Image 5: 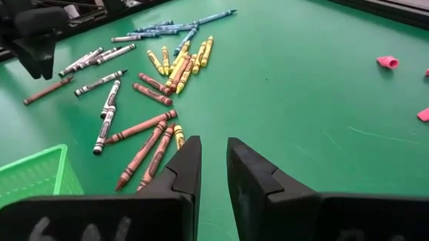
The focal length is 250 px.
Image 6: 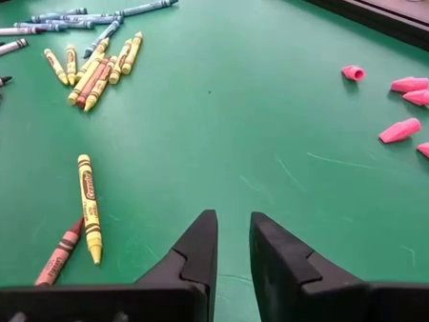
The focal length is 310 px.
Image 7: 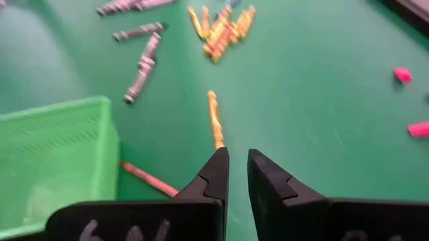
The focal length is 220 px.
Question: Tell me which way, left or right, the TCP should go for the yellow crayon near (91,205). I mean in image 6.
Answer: Left.

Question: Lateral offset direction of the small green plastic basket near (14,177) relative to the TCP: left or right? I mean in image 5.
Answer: Left.

